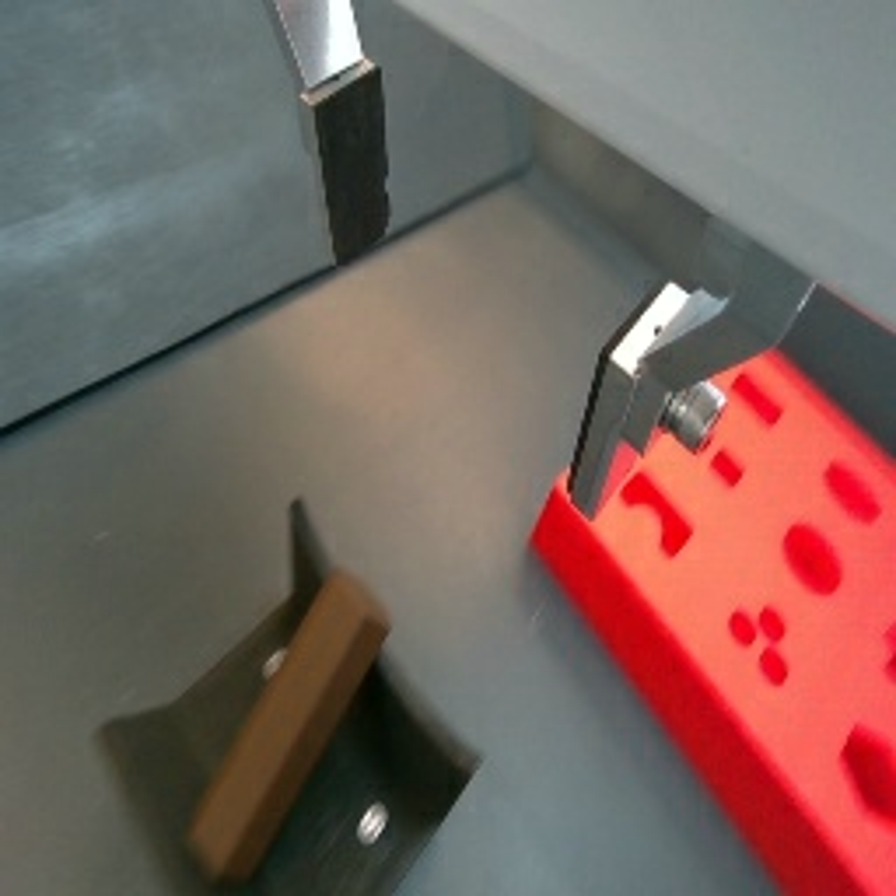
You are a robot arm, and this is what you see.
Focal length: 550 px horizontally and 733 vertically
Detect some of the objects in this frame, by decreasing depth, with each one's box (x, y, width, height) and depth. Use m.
1. red shape sorter block: [532, 354, 364, 542], 0.311 m
2. brown wooden block: [189, 574, 199, 308], 0.217 m

